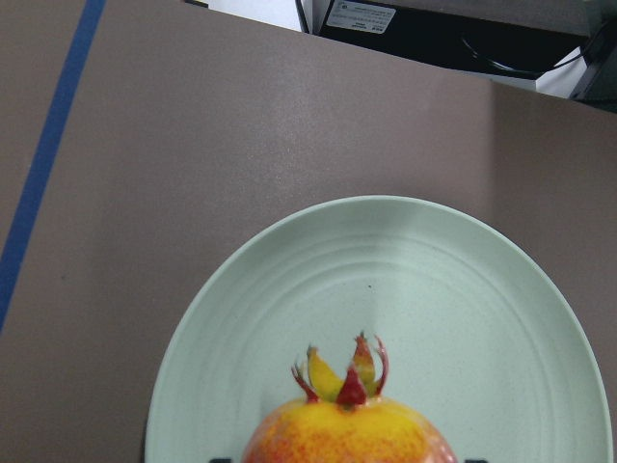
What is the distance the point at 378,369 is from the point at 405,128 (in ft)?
0.485

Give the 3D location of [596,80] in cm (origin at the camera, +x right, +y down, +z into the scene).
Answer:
(26.0, -13.5, 40.0)

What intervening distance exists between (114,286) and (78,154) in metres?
0.074

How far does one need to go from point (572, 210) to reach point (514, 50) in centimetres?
18.3

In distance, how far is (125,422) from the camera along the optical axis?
0.212 meters

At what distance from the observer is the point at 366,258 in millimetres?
247

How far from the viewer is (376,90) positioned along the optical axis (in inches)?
11.21

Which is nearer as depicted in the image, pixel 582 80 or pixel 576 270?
pixel 576 270

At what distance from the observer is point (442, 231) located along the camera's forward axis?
249mm

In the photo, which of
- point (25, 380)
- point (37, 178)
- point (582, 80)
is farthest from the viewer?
point (582, 80)

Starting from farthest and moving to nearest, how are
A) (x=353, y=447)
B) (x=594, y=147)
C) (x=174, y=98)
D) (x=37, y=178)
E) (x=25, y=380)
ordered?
(x=594, y=147) > (x=174, y=98) > (x=37, y=178) > (x=25, y=380) > (x=353, y=447)

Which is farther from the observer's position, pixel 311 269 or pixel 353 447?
pixel 311 269

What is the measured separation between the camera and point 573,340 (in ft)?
0.790

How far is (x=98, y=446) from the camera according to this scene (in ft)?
0.681

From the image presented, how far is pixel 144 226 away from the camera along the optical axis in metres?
0.236

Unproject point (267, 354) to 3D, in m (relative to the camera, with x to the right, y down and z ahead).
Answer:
(-0.021, 0.064, 0.227)

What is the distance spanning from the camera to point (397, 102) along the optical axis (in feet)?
0.938

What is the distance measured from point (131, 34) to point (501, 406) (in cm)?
29.9

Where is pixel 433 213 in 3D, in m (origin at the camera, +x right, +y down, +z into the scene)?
(0.068, -0.009, 0.244)

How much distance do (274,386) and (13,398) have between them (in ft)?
0.397

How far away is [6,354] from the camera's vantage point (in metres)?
0.209

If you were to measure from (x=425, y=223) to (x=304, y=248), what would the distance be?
2.76 inches

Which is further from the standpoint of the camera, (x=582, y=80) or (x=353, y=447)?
(x=582, y=80)
